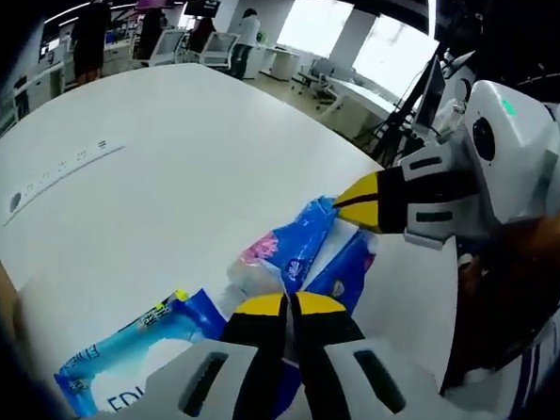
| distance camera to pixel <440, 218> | 3.9 in |
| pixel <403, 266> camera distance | 9.3 in |
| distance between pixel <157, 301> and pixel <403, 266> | 11.6 in |
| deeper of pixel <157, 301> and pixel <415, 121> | Pixel <415, 121> |
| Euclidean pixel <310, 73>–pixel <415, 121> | 160.8 in |
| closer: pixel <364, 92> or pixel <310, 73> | Pixel <364, 92> |
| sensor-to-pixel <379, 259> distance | 9.1 in |
